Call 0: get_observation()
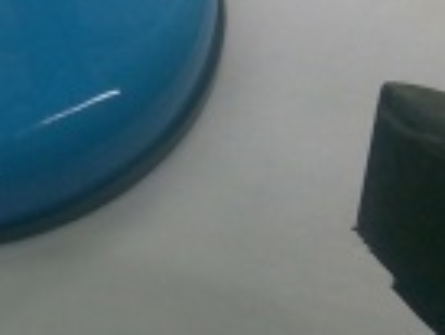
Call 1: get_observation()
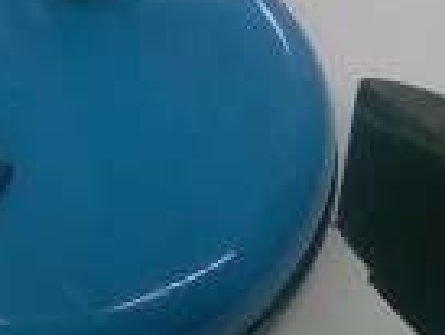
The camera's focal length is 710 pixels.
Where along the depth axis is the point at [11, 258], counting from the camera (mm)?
132 mm

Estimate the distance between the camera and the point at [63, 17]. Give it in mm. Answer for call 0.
169 mm

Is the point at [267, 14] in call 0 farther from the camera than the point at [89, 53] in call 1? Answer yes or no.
yes

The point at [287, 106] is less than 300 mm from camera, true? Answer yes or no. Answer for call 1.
yes

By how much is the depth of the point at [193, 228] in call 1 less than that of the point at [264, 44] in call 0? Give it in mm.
59 mm

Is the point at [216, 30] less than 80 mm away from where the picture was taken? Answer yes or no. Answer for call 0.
no

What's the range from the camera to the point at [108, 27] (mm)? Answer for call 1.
168 mm

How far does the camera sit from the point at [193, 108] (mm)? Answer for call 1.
157 mm

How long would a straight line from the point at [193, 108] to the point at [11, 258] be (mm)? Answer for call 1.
52 mm

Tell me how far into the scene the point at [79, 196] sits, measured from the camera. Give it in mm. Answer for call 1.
141 mm

